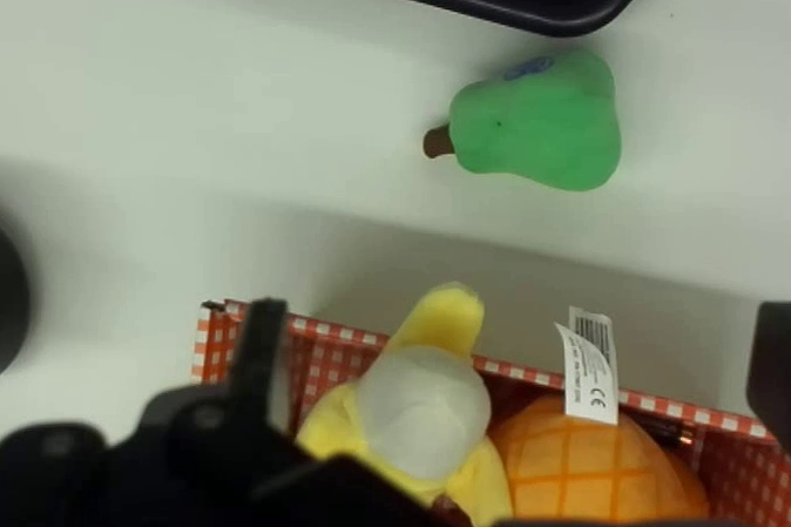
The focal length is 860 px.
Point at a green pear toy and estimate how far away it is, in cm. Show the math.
Location: (540, 123)
Endpoints: (450, 120), (616, 120)
Size in the image = 616 - 450 = 166 px
Real size: about 7.9 cm
Depth = focal length * real size / size in the image = 860 * 7.9 / 166 = 40.9 cm
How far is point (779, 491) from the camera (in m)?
0.359
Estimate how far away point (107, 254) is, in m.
0.503
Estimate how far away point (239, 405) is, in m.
0.120
